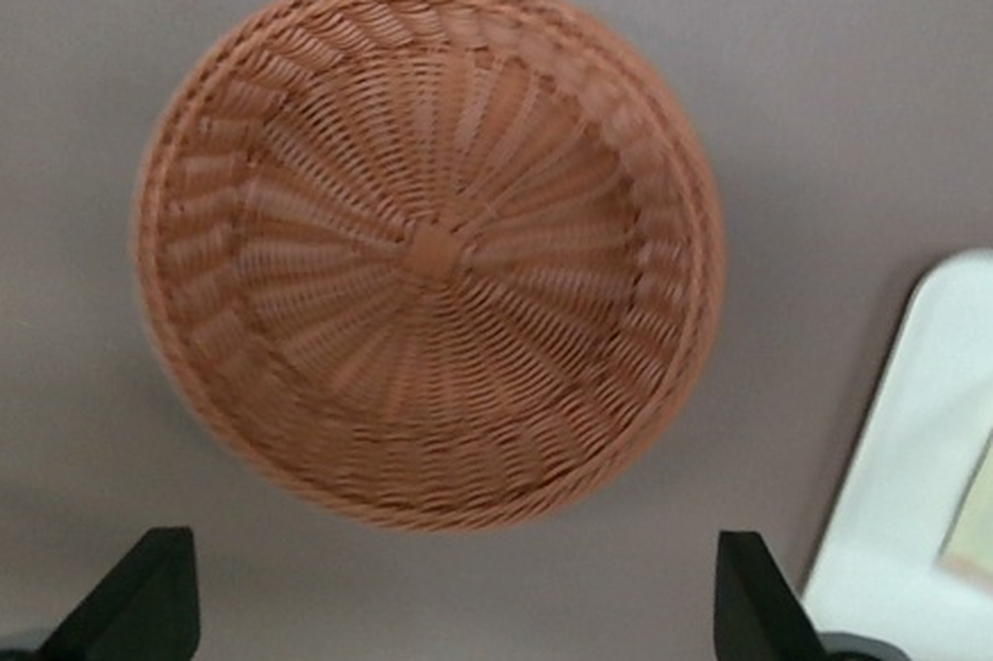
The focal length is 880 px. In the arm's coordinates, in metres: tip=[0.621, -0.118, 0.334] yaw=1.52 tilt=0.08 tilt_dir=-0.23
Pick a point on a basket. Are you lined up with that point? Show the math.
Basket: at (428, 248)
Spot straight below the gripper: (510, 214)
Error right in the picture ≈ -0.044 m
Error up in the picture ≈ -0.018 m
Picture right, in the arm's axes = (cos(yaw), sin(yaw)) = (cos(1.52), sin(1.52)) = (0.051, 0.999)
Picture up, in the arm's axes = (-sin(yaw), cos(yaw)) = (-0.999, 0.051)
Move = error right · picture right + error up · picture up = -0.044 · (0.051, 0.999) + (-0.018) · (-0.999, 0.051) = (0.016, -0.045) m
Target = tip + move = (0.621, -0.118) + (0.016, -0.045) = (0.637, -0.163) m
Length of the move = √(0.016² + (-0.045)²) = 0.048 m
Lined up (within 0.02 m)? 0.048 ≥ 0.02, so no
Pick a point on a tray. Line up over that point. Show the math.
Tray: at (910, 480)
Spot straight below the gripper: (510, 214)
Error right in the picture ≈ 0.237 m
Error up in the picture ≈ -0.168 m
Picture right, in the arm's axes = (cos(yaw), sin(yaw)) = (cos(1.52), sin(1.52)) = (0.051, 0.999)
Picture up, in the arm's axes = (-sin(yaw), cos(yaw)) = (-0.999, 0.051)
Move = error right · picture right + error up · picture up = 0.237 · (0.051, 0.999) + (-0.168) · (-0.999, 0.051) = (0.180, 0.228) m
Target = tip + move = (0.621, -0.118) + (0.180, 0.228) = (0.801, 0.110) m
Length of the move = √(0.180² + 0.228²) = 0.290 m
Already lined up (within 0.02 m)? 0.290 ≥ 0.02, so no
